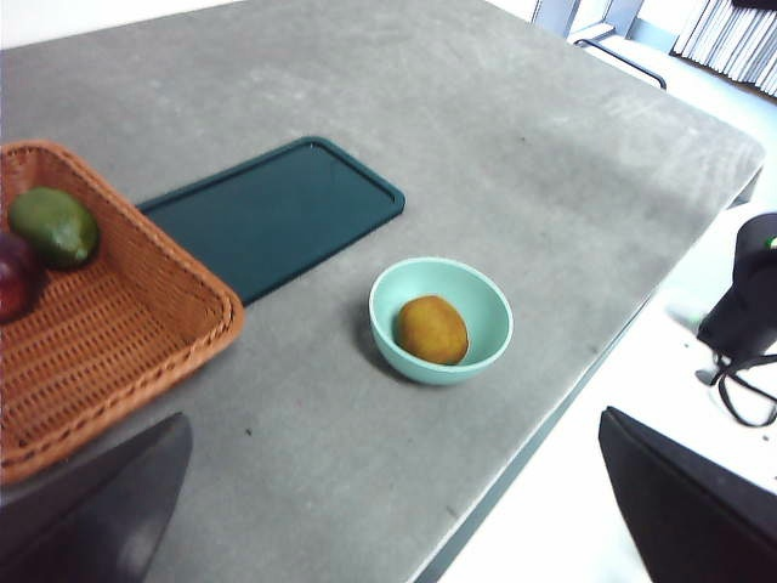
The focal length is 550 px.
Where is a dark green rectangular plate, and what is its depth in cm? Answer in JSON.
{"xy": [268, 218], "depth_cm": 56.9}
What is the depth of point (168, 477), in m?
0.111
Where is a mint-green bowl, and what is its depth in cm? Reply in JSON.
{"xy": [474, 294], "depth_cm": 49.3}
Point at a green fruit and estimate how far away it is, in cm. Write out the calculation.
Location: (55, 224)
Edge pixels: (23, 193), (87, 258)
Apparent span = √((87 - 23)² + (258 - 193)²) = 91 px
Physical span ≈ 7.4 cm
Distance = focal length · physical span / apparent span = 550 · 7.4 / 91 = 44.7 cm
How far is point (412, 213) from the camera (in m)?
0.617
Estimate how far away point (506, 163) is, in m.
0.720
